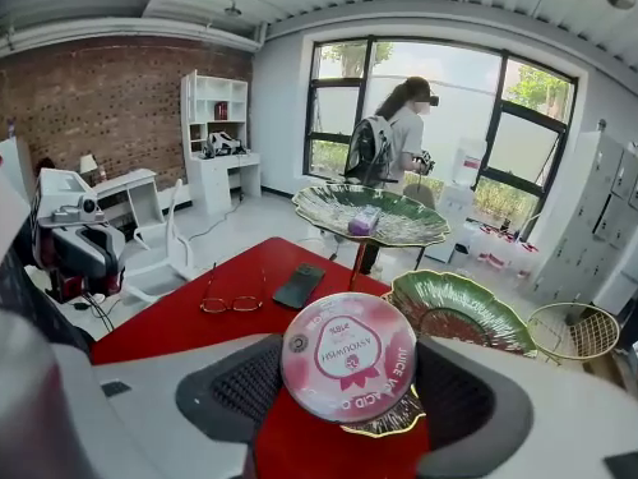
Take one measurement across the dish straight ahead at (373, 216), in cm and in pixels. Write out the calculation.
Physical size: about 16.6 cm
Edge pixels: (292, 197), (448, 234)
Apparent size = sqrt((448 - 292)^2 + (234 - 197)^2) = 160 px
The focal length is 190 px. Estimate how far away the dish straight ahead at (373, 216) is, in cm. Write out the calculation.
Distance from the camera = focal length * physical size / apparent size = 190 * 16.6 / 160 = 19.7 cm
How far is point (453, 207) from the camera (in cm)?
182.7
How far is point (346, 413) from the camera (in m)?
0.07
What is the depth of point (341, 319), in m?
0.09
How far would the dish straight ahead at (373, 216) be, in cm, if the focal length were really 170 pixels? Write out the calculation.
Distance from the camera = focal length * physical size / apparent size = 170 * 16.6 / 160 = 17.6 cm
